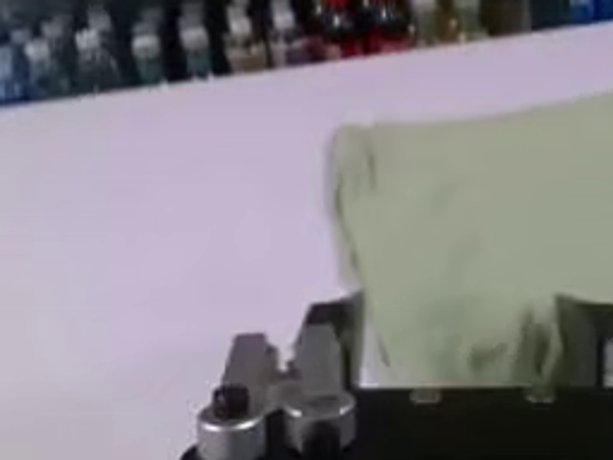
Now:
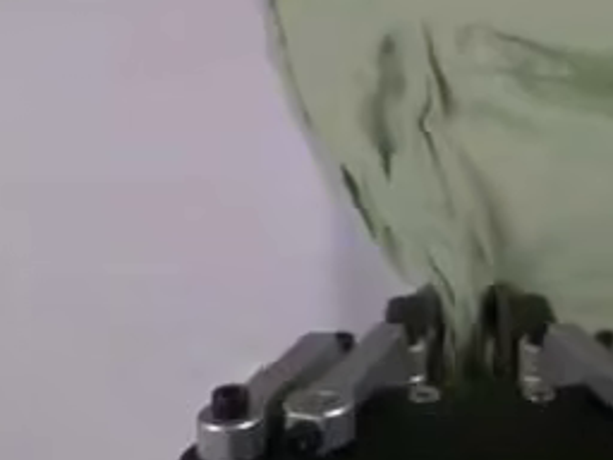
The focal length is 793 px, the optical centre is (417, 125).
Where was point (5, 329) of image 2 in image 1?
out of view
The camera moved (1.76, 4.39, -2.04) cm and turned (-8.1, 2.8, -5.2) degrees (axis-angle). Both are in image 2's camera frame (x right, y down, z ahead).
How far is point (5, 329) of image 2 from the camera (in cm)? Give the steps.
Same point in image 1: out of view, so can't triangulate
Estimated depth ≈ 23.3 cm
